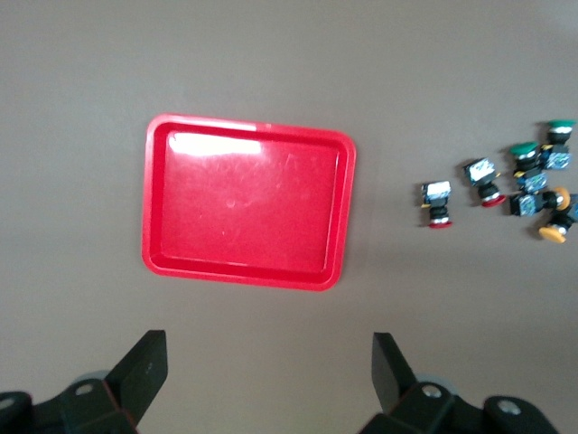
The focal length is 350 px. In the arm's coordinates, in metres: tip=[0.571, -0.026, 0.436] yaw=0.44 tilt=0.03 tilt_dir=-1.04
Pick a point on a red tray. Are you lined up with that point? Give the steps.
Red tray: pixel (247, 198)
Going straight down, the gripper lands at: (285, 226)
Error right in the image ≈ -0.063 m
Error up in the image ≈ 0.050 m
Image right, in the arm's axes = (cos(yaw), sin(yaw)) = (cos(0.44), sin(0.44)) = (0.905, 0.426)
Image up, in the arm's axes = (-sin(yaw), cos(yaw)) = (-0.426, 0.905)
Move = error right × image right + error up × image up = -0.063 × (0.905, 0.426) + 0.050 × (-0.426, 0.905) = (-0.078, 0.018) m
New position = tip + move = (0.571, -0.026) + (-0.078, 0.018) = (0.493, -0.008) m
Length of the move = √((-0.078)² + 0.018²) = 0.080 m
Lined up (within 0.02 m)? 0.080 ≥ 0.02, so no
